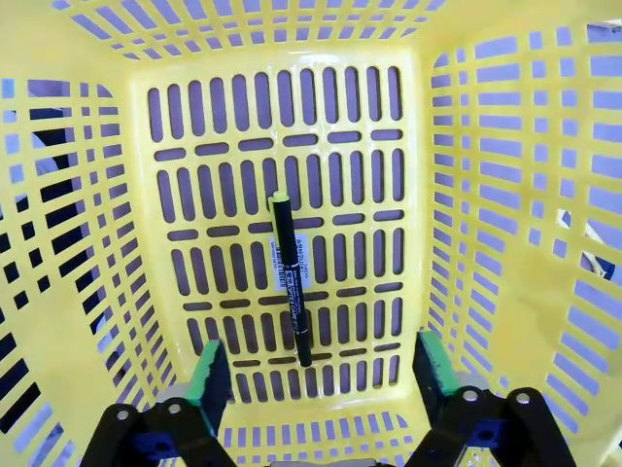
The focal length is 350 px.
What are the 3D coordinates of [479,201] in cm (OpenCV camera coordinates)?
(9.0, -1.8, 17.0)

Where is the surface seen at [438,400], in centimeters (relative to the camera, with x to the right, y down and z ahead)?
(4.2, 5.3, 10.0)

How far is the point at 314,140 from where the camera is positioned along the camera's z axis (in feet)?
0.70

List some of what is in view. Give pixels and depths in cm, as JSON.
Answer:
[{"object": "black pen", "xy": [290, 276], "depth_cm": 22.5}]

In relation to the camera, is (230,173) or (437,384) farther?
(230,173)

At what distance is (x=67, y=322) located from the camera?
132 millimetres

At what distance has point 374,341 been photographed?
0.26 metres

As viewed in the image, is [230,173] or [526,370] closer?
[526,370]

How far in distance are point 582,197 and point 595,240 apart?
0.02m

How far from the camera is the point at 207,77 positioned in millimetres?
195

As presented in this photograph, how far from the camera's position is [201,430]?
0.278 ft

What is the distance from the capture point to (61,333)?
127 millimetres

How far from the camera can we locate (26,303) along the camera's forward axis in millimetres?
109

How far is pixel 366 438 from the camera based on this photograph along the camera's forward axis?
0.25 m

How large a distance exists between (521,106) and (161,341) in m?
0.26

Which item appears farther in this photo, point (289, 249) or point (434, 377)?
point (289, 249)

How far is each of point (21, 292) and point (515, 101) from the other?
0.22 m

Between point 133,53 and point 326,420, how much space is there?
0.30 metres
